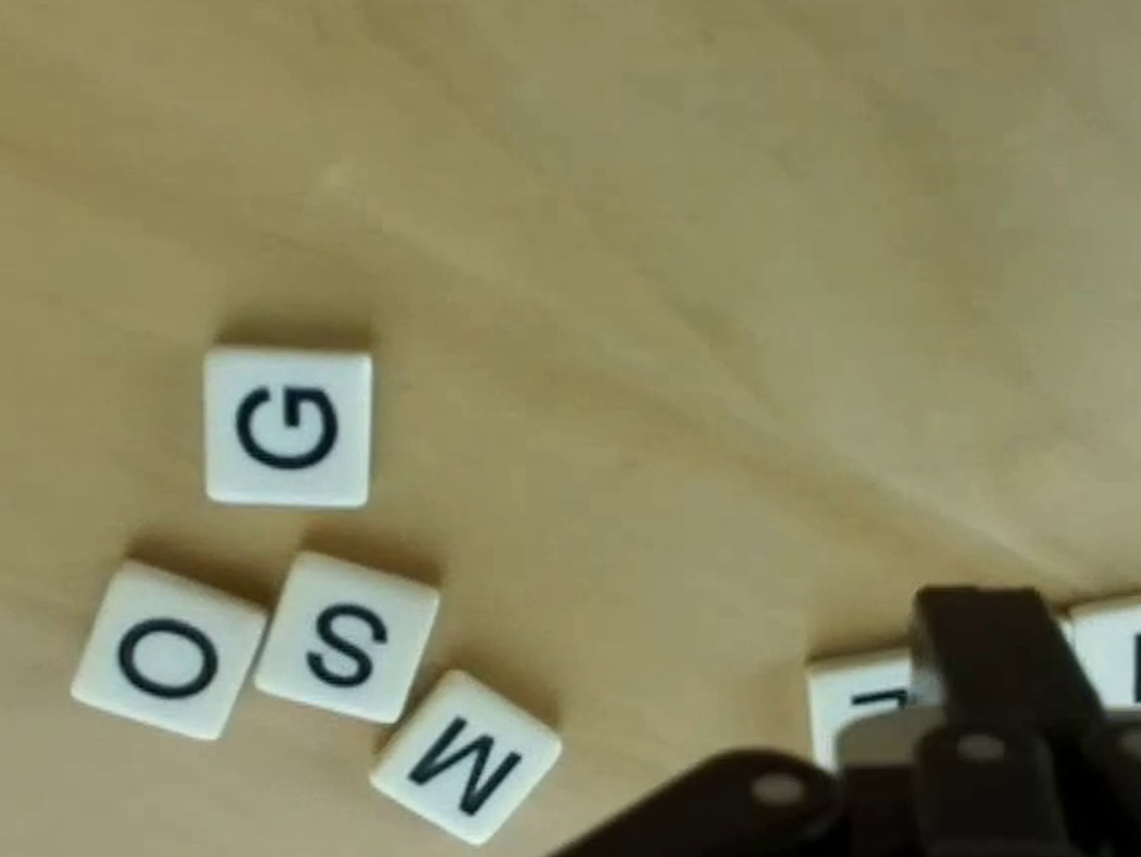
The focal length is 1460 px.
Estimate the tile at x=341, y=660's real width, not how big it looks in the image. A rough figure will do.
I'd estimate 2 centimeters.
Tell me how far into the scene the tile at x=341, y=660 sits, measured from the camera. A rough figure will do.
About 18 centimeters from the camera.
